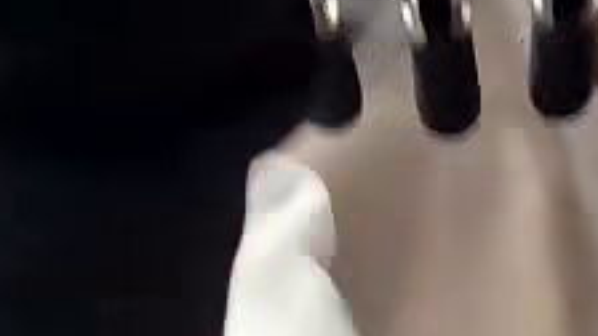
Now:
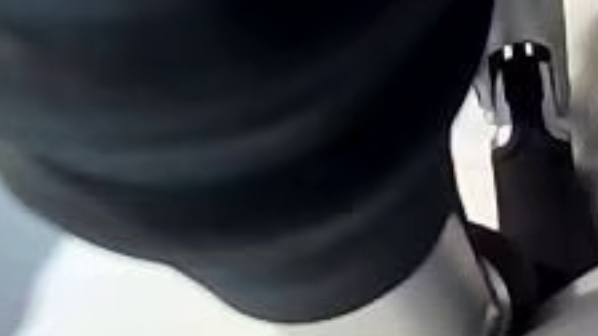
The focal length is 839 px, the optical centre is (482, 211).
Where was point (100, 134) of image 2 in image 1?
on the gripper
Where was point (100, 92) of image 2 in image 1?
on the gripper
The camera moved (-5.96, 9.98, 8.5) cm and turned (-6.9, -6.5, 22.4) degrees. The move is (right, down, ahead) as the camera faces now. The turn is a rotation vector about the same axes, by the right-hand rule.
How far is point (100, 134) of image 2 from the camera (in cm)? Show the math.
Match in image 1: it moves with the camera, so can't triangulate
Estimated depth ≈ 6.8 cm
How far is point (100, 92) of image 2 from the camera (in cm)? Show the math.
Match in image 1: it moves with the camera, so can't triangulate
Estimated depth ≈ 6.3 cm
